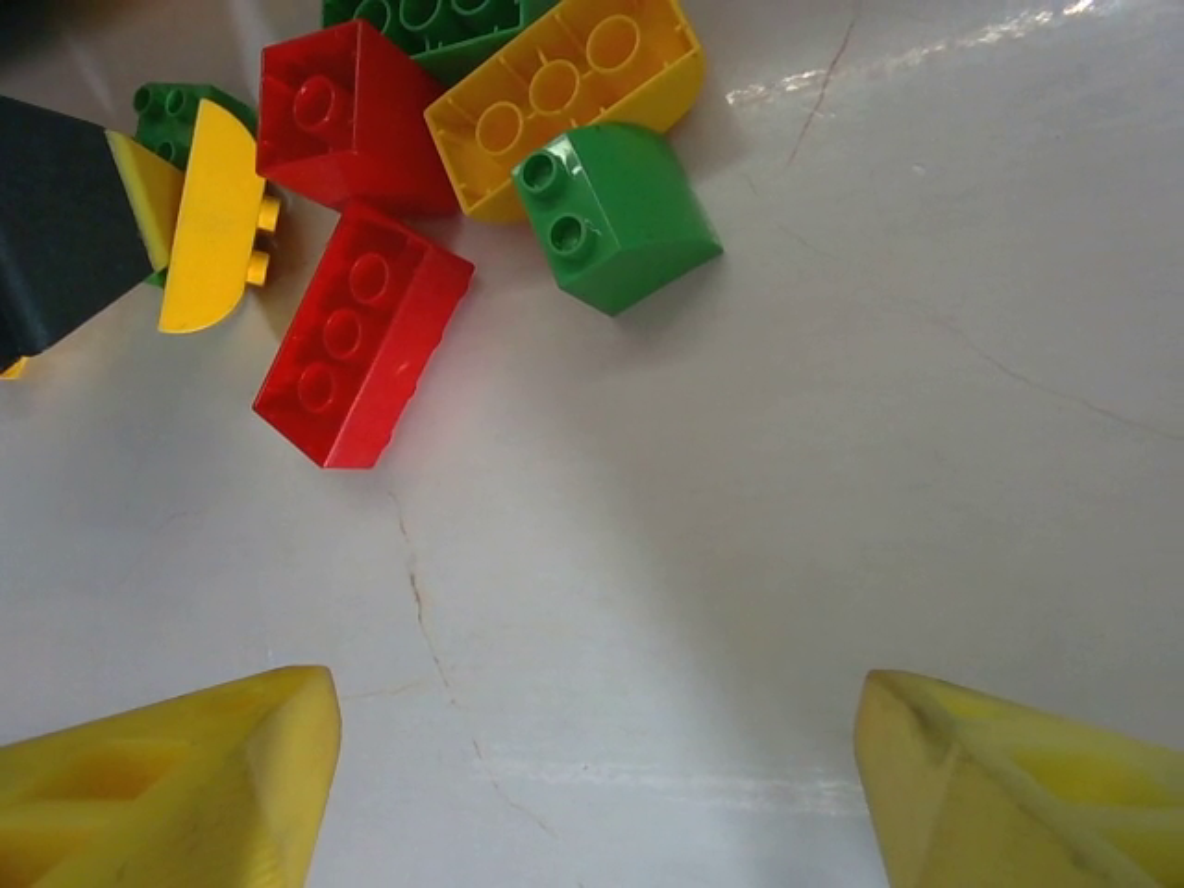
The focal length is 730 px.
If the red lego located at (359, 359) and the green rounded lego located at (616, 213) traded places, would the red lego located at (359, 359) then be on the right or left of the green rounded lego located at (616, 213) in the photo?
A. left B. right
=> B. right
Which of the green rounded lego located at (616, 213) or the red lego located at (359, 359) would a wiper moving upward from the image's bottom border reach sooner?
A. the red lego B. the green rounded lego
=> A. the red lego
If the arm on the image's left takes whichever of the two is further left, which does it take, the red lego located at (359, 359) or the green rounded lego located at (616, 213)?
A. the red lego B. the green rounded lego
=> A. the red lego
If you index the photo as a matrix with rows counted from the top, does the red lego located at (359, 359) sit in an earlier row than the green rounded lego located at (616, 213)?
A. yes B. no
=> B. no
